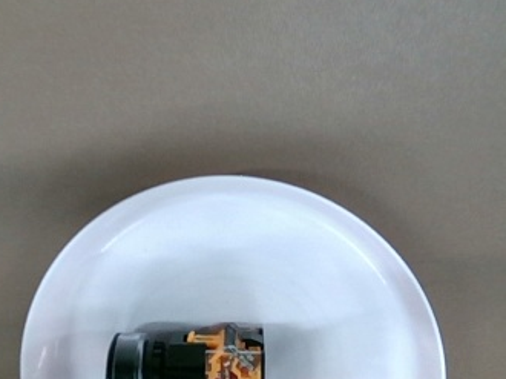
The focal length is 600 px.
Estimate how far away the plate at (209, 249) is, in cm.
26.4
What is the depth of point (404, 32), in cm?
24.5
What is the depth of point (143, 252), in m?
0.263
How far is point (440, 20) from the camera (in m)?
0.243
